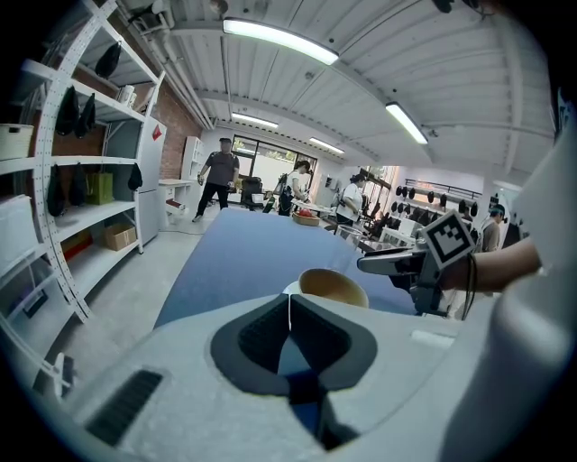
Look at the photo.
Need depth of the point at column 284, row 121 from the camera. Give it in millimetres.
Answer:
3393 mm
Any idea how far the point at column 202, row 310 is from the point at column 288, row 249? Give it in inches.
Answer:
12.0 in
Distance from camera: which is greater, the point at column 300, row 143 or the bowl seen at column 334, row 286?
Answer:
the point at column 300, row 143
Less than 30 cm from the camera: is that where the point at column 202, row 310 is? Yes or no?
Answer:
yes
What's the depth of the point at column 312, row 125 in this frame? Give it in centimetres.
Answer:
306.5 cm
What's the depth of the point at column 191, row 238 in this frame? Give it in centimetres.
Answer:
182.5 cm
